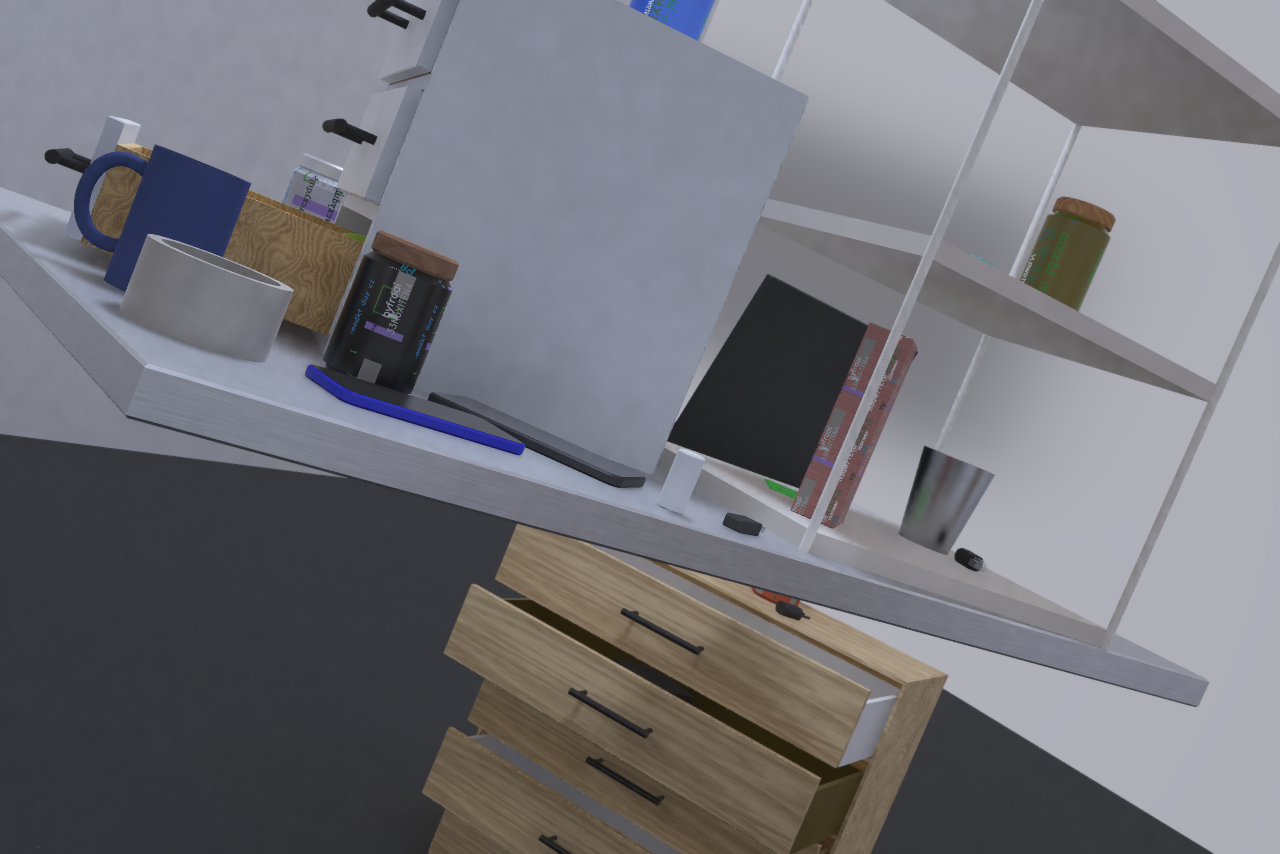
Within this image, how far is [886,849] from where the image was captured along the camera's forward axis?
139.10 inches

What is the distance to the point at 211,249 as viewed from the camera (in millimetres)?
942

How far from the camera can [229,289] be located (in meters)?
0.821

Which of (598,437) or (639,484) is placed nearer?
(639,484)

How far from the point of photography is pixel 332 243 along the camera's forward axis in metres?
1.043

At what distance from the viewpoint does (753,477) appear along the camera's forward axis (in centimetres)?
131.3

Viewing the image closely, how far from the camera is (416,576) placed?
431.9 cm

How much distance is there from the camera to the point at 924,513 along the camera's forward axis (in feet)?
4.343

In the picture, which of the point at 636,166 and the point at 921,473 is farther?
the point at 921,473

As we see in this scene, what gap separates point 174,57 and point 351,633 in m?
1.776

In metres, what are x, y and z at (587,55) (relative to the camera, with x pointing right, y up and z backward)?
(-0.040, 0.283, -1.052)

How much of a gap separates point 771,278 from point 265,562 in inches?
109.15

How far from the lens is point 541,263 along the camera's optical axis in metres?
1.073

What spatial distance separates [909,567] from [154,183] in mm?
633

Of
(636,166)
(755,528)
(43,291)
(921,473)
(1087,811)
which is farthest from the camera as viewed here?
(1087,811)

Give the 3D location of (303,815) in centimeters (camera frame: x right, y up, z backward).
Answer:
(-58.2, -67.2, -238.7)

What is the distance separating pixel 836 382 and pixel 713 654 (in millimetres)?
695

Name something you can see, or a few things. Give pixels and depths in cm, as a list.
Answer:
- jar [391, 313]: 92.5 cm
